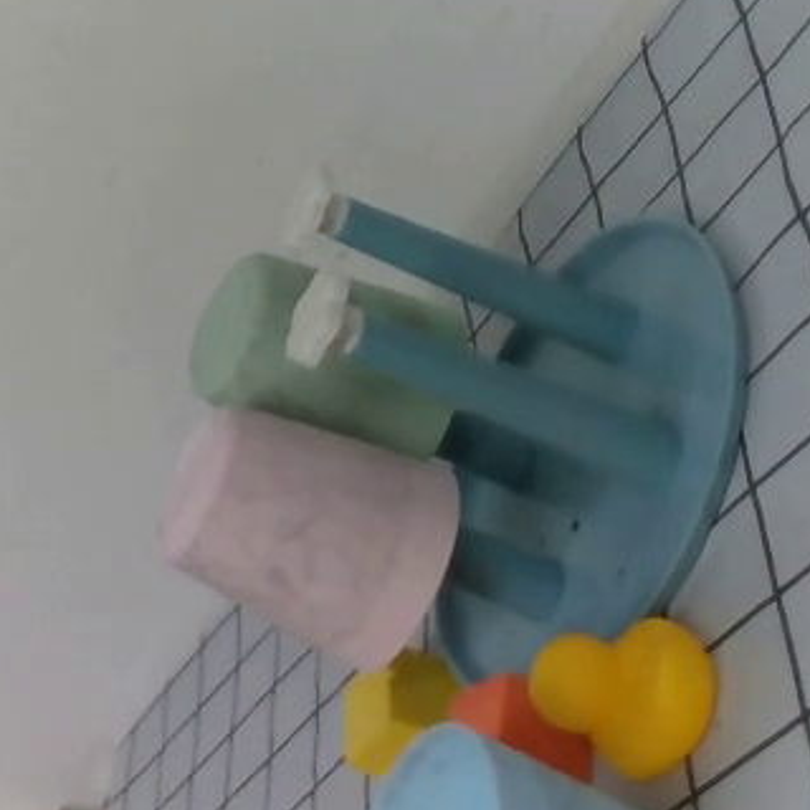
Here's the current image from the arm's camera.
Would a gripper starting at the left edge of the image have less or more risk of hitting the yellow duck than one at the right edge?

less

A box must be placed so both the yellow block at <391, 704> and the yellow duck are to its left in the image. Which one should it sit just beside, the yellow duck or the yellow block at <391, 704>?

the yellow duck

